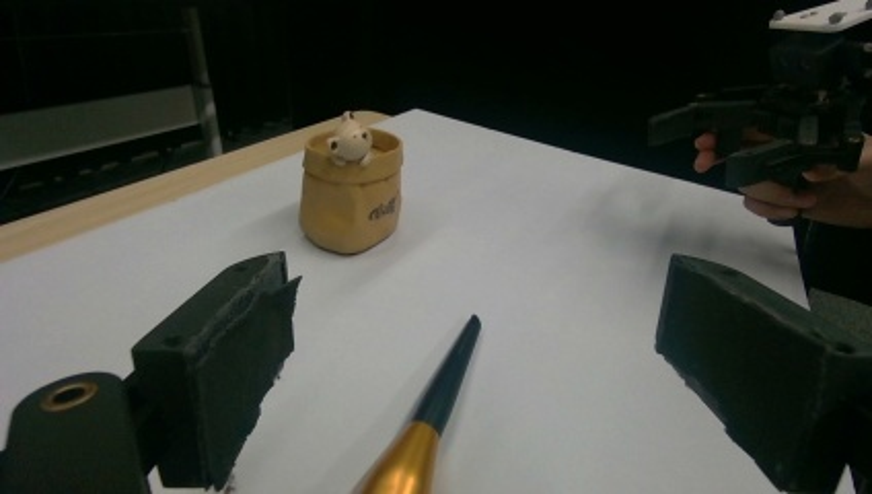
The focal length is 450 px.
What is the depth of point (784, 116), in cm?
33.2
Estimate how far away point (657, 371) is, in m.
0.280
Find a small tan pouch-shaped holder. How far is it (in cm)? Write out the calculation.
Location: (350, 198)
Edge pixels: (302, 188), (399, 192)
Size in pixels = √((399 − 302)² + (192 − 188)²) = 97 px
Physical size ≈ 7.3 cm
Depth = focal length × physical size / size in pixels = 450 × 7.3 / 97 = 33.9 cm
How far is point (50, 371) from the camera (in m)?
0.234
